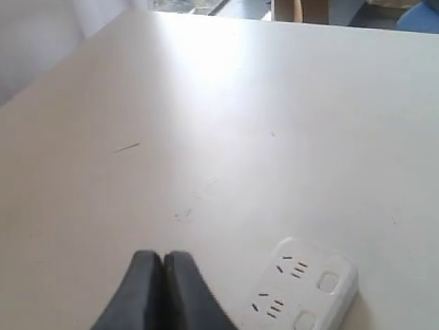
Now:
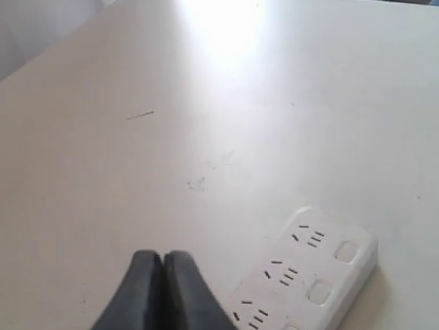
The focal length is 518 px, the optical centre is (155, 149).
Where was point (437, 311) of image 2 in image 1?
out of view
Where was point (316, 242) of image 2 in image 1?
[299, 273]
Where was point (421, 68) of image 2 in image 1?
[392, 94]
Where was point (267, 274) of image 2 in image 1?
[255, 307]
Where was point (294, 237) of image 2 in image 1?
[279, 268]
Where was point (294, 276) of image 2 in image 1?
[281, 308]
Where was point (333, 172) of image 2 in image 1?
[314, 201]
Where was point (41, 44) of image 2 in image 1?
[26, 78]
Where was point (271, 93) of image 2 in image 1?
[251, 122]
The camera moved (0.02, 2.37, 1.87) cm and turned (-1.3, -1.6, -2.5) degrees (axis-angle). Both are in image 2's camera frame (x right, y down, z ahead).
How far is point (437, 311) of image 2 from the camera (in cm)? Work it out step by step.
Same point in image 1: out of view, so can't triangulate
Depth by eye ≈ 35.3 cm
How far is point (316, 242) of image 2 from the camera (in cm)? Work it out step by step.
Same point in image 1: (299, 273)
Lens distortion: small
With the camera's turn undone = (299, 273) rotated by (1.3, 1.6, 2.5) degrees = (309, 268)
Shift in y = 268 − 242 = 26 px
Pixels from centre = 268 − 149 = 119 px
Depth = (focal length × move down − pixels from centre × move ahead) / shift = (518 × 2.37 − 119 × 1.87) / 26 = (1227.66 − 222.53) / 26 = 1005.13 / 26 = 38.7 cm
